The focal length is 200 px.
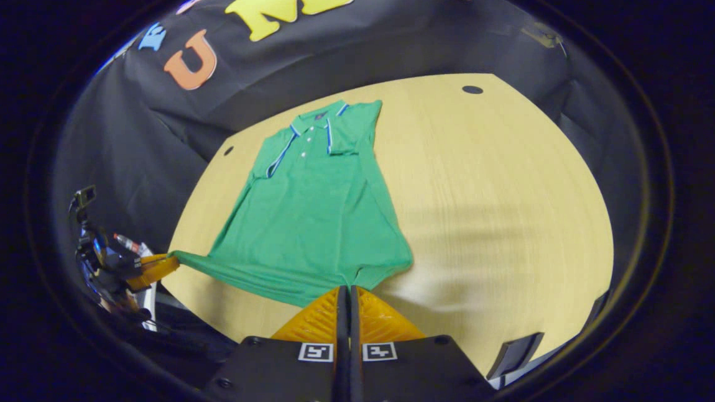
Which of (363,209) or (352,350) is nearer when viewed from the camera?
(352,350)

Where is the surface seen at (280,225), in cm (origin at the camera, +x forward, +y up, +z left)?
(31.0, -4.7, 12.7)

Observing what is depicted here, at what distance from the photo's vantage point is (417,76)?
492 millimetres

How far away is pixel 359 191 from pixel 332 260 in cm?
12.0

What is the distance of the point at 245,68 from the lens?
45.0 cm

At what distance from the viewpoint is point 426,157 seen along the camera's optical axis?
0.292 meters

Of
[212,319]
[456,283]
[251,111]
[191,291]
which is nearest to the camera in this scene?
[456,283]

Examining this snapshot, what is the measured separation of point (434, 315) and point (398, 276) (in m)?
0.067

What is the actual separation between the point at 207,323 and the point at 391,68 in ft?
2.853

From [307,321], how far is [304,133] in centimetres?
47.9

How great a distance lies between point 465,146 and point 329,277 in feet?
0.973

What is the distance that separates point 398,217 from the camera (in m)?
0.250

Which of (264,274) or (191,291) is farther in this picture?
(191,291)

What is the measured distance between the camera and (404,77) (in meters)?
0.503

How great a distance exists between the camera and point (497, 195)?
0.213 meters

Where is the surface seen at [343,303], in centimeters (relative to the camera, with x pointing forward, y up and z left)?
(11.0, -7.3, 0.8)

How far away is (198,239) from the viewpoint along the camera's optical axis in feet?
1.270

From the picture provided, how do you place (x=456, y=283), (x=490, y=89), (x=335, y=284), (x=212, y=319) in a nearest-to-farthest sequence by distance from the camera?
(x=456, y=283) → (x=335, y=284) → (x=212, y=319) → (x=490, y=89)

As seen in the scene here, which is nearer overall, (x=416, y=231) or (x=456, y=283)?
(x=456, y=283)

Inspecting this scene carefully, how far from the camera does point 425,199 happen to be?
0.822 feet

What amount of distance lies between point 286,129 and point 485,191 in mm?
528

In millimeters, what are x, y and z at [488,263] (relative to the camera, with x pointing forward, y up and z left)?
(174, -76, -145)

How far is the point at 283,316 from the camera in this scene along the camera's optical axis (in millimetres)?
215
